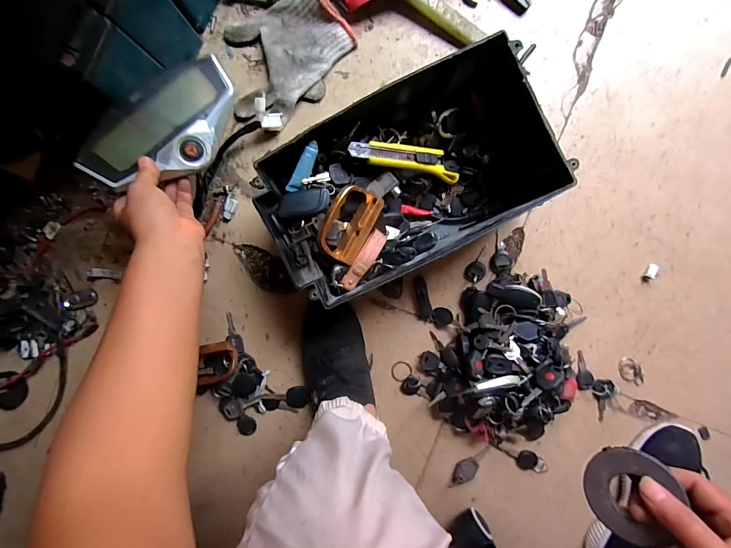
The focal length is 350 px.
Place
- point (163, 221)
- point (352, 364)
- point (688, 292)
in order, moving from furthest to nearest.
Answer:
point (688, 292), point (352, 364), point (163, 221)

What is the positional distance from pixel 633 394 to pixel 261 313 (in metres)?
0.593

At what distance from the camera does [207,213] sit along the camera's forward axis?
0.535 m

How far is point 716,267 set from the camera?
523 millimetres

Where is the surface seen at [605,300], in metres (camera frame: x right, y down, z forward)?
(0.367, 0.041, 0.531)

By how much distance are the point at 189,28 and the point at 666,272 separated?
78.6 centimetres

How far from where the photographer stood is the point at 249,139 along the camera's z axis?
532 mm

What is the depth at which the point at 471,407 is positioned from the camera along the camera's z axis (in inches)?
19.91

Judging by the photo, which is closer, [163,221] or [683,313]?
[163,221]

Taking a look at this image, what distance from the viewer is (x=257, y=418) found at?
1.810ft

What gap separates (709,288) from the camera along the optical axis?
1.722 ft

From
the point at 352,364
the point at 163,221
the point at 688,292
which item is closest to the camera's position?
the point at 163,221

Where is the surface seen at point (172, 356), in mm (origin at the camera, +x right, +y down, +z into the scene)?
(-164, 70, 295)

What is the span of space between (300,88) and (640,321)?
625 millimetres

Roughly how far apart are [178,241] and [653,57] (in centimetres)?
68.9

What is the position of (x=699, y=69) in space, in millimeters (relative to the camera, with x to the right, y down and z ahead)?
(489, -300, 508)

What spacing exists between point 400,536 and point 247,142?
52.6 centimetres

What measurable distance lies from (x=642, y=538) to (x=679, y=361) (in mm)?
382

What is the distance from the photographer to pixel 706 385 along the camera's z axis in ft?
1.759

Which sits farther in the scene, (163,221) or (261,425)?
(261,425)

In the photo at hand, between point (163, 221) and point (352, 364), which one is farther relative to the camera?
point (352, 364)

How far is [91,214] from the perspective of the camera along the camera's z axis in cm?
54.7

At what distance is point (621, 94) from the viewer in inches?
20.22
